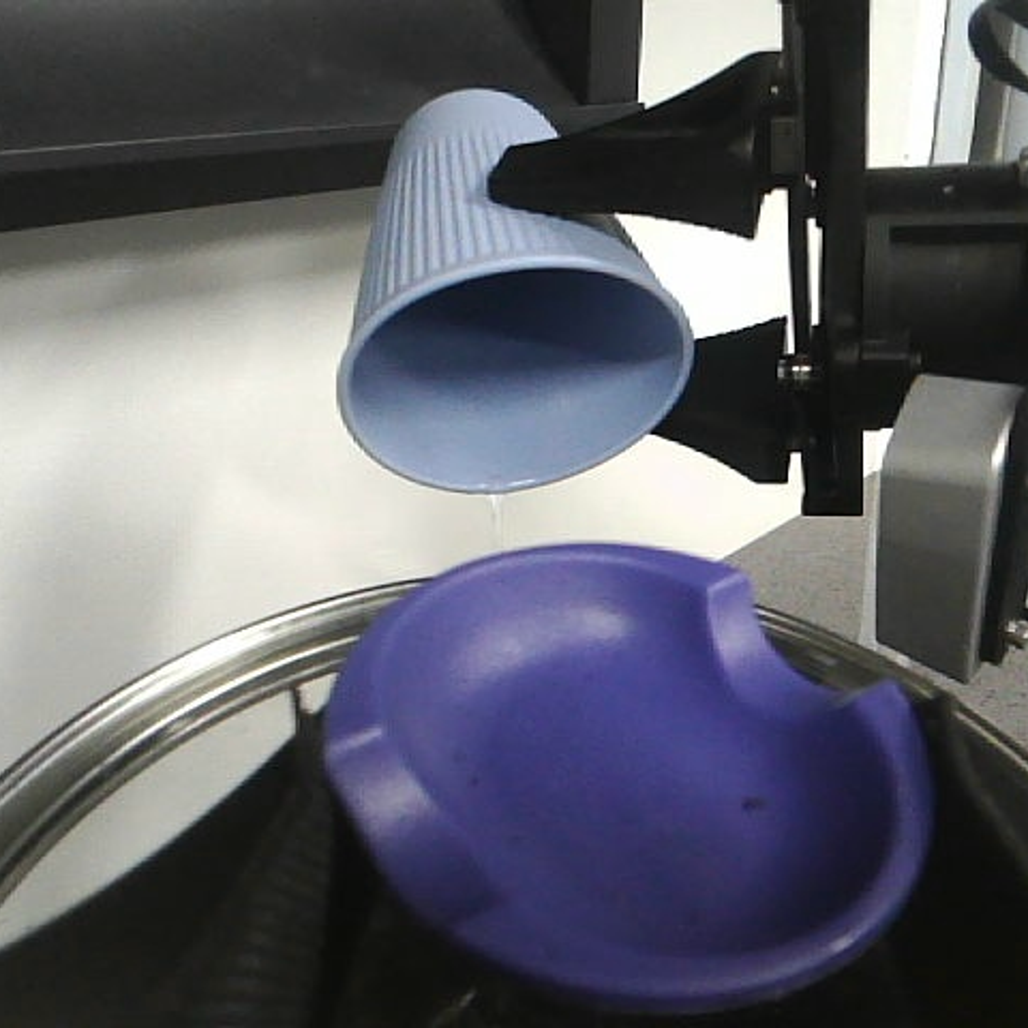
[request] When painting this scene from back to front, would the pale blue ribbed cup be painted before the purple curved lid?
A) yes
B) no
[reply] A
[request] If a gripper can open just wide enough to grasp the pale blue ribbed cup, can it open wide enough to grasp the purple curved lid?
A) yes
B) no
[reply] A
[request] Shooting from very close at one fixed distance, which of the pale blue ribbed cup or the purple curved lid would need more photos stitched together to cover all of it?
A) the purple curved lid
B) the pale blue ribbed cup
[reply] B
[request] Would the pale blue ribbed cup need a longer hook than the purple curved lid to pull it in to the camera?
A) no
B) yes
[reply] B
